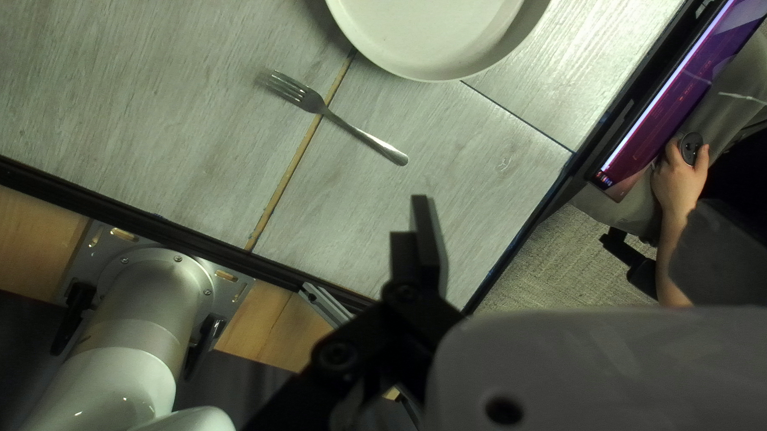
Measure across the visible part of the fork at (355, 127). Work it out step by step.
Real size: about 17.8 cm
Endpoints: (269, 77), (408, 158)
Apparent size = sqrt((408 - 269)^2 + (158 - 77)^2) = 161 px
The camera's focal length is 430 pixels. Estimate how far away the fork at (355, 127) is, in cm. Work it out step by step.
Depth = focal length * real size / apparent size = 430 * 17.8 / 161 = 47.5 cm
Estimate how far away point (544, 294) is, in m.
1.64
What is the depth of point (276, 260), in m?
0.54
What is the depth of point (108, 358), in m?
0.35
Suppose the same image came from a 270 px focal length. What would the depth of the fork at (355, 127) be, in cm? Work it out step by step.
Depth = focal length * real size / apparent size = 270 * 17.8 / 161 = 29.9 cm
